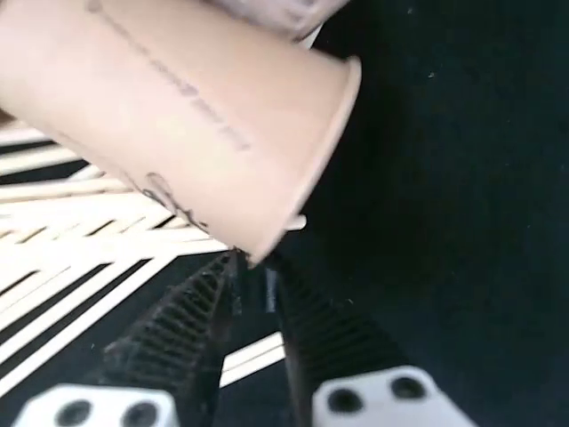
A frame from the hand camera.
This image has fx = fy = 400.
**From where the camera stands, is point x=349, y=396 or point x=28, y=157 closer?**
Point x=349, y=396

